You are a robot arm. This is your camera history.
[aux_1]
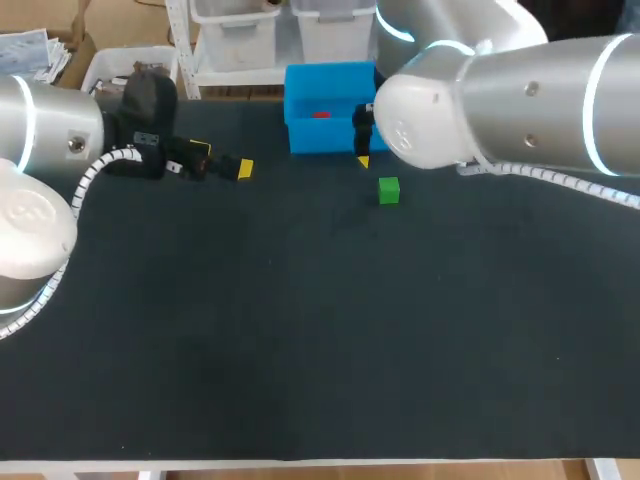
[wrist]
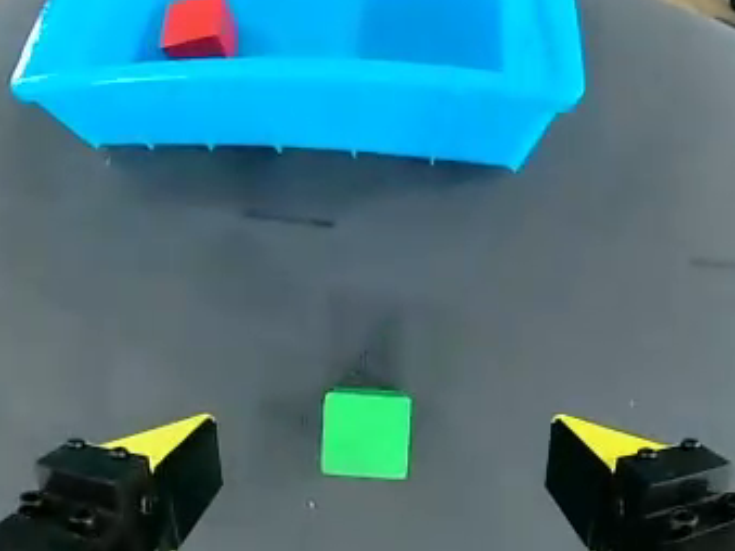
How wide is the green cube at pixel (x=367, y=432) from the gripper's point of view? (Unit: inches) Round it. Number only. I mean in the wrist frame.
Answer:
1
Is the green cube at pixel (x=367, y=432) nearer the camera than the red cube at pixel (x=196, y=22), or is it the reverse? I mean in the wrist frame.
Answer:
green cube
